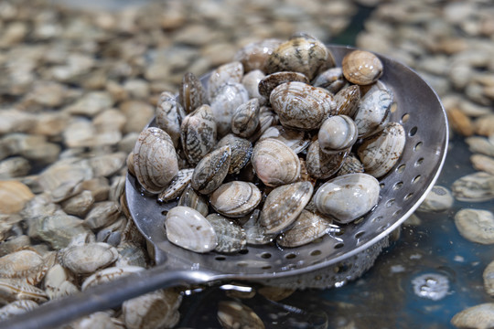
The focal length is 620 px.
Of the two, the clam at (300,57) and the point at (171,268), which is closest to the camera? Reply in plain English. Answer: The clam at (300,57) and the point at (171,268) differ in depth, and the closer of them is the point at (171,268).
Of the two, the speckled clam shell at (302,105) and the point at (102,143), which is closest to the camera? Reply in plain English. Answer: The speckled clam shell at (302,105) and the point at (102,143) differ in depth, and the closer of them is the speckled clam shell at (302,105).
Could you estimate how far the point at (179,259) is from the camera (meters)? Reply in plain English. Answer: Measured from the camera, the point at (179,259) is 0.348 meters away.
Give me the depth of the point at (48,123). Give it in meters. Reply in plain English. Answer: Seen from the camera, the point at (48,123) lies at a depth of 0.497 meters.
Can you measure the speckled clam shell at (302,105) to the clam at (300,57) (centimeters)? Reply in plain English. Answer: The actual distance between the speckled clam shell at (302,105) and the clam at (300,57) is close to 4.7 centimeters.
